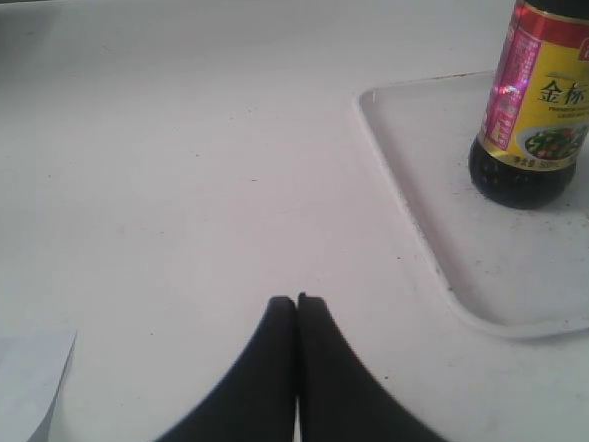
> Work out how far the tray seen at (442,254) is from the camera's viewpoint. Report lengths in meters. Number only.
0.307
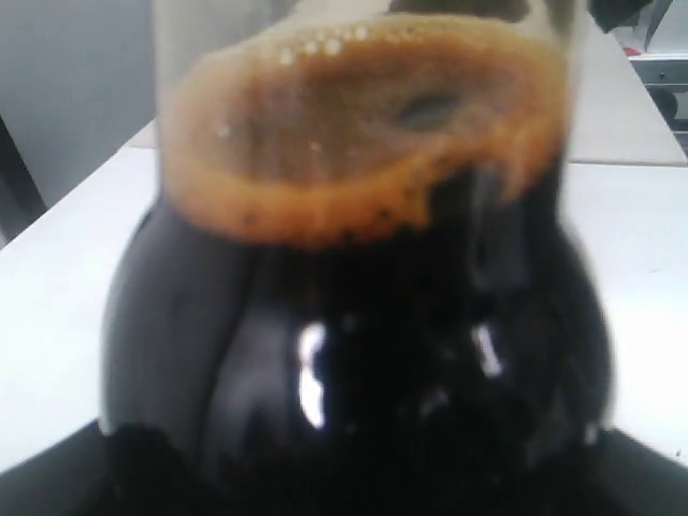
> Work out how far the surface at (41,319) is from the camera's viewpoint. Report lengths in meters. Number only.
0.448
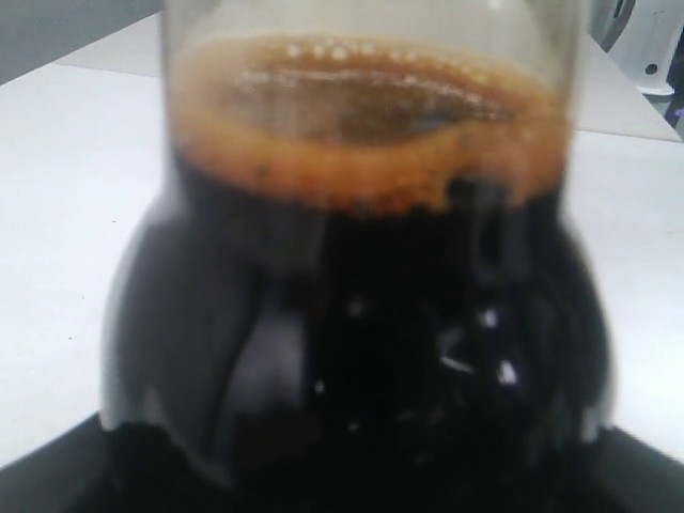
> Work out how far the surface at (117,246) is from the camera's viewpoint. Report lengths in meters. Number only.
0.347
